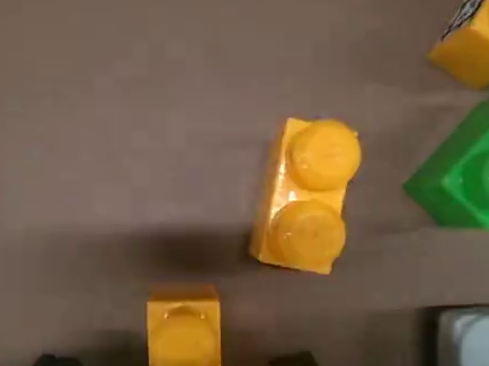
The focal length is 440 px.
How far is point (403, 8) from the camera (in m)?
0.222
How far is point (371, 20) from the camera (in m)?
0.221
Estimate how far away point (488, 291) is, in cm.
22.4
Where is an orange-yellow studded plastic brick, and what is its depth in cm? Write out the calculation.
Pixel: (299, 231)
Endpoints: (293, 267), (321, 121)
Size in pixels = √((321 - 293)² + (267 - 121)²) = 149 px
Physical size ≈ 5.7 cm
Distance = focal length · physical size / size in pixels = 440 · 5.7 / 149 = 16.8 cm
